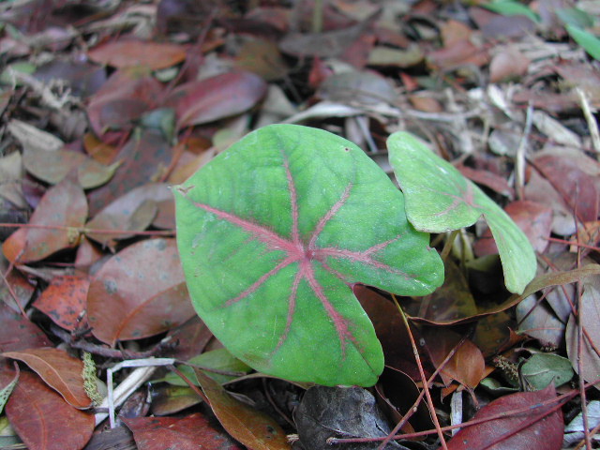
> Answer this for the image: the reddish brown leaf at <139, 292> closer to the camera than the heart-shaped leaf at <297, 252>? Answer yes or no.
No
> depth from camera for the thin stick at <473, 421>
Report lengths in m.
Approximately 0.225 m
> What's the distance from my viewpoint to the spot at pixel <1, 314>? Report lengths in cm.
Approximately 27.1 cm
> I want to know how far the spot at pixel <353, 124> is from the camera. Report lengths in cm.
Approximately 35.5 cm
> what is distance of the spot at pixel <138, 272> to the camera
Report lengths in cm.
Approximately 28.1 cm
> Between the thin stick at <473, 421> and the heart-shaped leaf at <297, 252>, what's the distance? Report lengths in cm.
Approximately 9.2 cm
